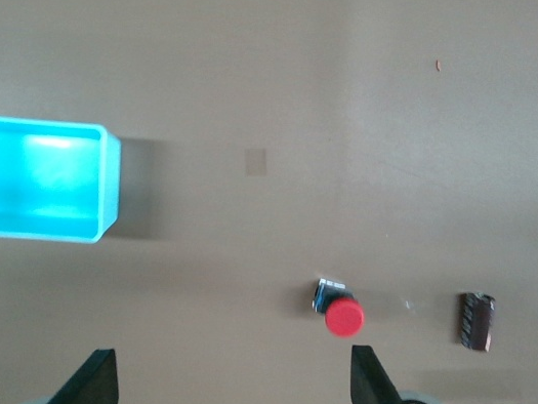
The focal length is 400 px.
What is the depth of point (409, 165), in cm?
45.8
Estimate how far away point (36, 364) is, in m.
0.46
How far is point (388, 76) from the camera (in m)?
0.44
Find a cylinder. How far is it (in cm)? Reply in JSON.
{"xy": [476, 321], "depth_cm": 46.2}
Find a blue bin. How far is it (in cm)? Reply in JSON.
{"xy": [28, 176], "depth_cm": 43.8}
